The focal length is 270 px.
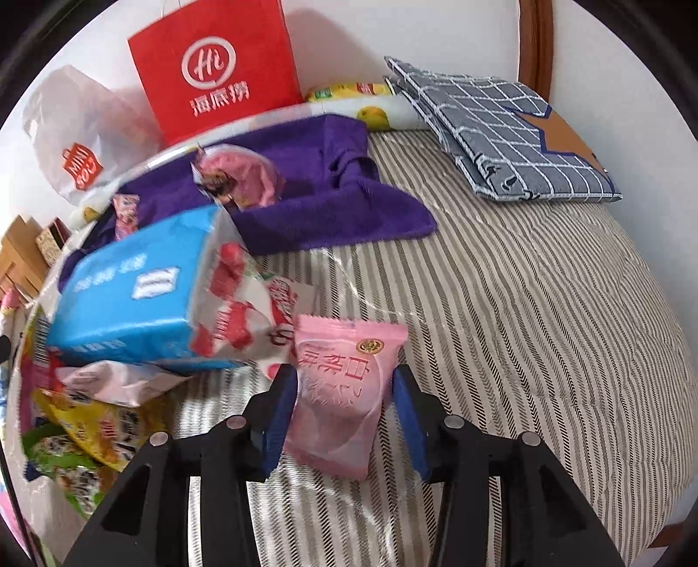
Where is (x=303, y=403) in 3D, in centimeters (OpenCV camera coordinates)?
(-1.7, 4.1, 10.4)

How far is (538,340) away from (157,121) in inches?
21.07

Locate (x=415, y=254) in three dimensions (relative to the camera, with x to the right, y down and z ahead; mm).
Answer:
(47, -33, 175)

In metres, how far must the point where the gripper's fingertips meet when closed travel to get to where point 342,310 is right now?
0.041

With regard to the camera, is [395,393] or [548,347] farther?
[548,347]

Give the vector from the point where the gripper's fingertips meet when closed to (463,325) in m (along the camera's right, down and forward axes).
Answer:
(0.066, -0.024, 0.012)

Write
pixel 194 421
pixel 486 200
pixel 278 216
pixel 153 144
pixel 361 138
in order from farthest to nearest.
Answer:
pixel 153 144 > pixel 361 138 > pixel 486 200 > pixel 278 216 > pixel 194 421

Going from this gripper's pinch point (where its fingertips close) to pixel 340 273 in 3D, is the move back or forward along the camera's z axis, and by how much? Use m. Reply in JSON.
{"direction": "forward", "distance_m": 0.042}

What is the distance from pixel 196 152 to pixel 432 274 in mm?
337

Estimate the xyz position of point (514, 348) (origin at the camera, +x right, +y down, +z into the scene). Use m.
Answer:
(0.095, 0.026, 0.128)

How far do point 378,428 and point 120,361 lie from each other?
14.4 cm

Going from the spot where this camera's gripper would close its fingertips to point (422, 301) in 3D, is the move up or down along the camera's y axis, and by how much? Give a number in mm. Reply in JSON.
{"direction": "up", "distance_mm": 37}

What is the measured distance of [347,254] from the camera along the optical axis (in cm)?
18.0

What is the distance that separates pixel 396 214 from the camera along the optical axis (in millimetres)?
176

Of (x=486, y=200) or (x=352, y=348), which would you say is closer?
(x=352, y=348)

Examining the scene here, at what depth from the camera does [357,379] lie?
0.103m

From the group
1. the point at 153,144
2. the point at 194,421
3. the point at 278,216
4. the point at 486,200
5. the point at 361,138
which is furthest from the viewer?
the point at 153,144

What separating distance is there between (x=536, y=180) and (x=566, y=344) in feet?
0.507

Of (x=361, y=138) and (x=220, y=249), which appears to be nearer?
(x=220, y=249)

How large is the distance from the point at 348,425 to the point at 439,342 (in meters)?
0.068

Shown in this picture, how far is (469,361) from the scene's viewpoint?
12.9cm

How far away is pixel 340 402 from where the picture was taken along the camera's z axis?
10.1 cm

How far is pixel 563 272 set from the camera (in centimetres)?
15.5

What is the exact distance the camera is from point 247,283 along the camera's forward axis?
0.389ft

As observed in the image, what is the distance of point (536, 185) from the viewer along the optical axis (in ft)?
0.588

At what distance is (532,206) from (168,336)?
11.53 inches

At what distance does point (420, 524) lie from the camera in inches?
3.36
